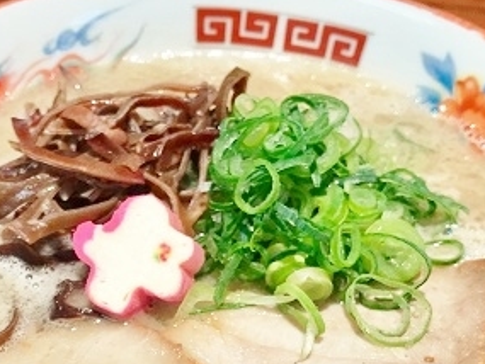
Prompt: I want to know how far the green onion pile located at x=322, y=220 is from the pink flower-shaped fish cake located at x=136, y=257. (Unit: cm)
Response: 4.5 cm

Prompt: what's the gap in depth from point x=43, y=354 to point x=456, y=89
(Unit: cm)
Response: 5.4 cm

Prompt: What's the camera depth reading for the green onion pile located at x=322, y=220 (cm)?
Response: 30.6 cm

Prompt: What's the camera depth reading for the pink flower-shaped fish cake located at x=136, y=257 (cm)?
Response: 29.7 cm

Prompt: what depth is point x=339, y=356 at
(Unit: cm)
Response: 29.3 cm

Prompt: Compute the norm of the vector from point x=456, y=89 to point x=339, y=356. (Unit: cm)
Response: 9.9 cm

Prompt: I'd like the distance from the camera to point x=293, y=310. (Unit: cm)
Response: 30.1 cm

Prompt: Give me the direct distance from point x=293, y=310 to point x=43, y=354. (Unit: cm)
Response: 5.8 cm

